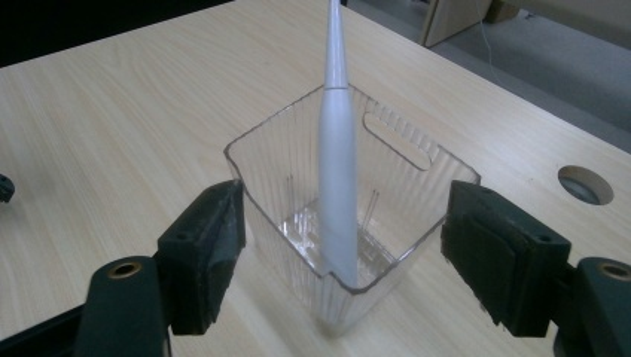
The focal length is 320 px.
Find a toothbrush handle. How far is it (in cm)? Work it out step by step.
Pixel: (338, 170)
Edge pixels: (319, 188), (356, 188)
Size in pixels = 356 − 319 = 37 px
True size ≈ 2.2 cm
Distance = focal length × true size / size in pixels = 320 × 2.2 / 37 = 19.0 cm
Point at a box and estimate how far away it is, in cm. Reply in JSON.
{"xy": [279, 142], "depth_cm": 21.1}
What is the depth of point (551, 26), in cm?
210.0
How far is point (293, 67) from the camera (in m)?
0.422
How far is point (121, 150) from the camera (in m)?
0.317
